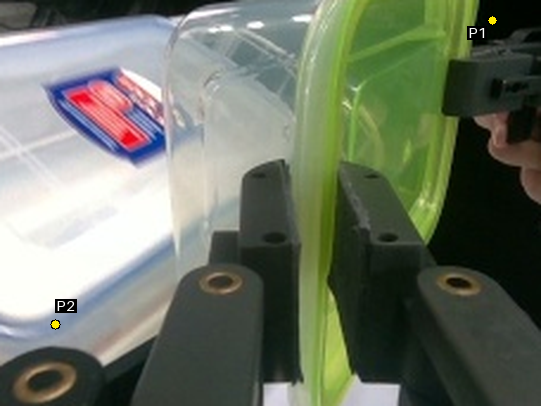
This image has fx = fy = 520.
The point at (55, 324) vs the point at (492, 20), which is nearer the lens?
the point at (55, 324)
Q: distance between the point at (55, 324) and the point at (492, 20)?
~117.3 centimetres
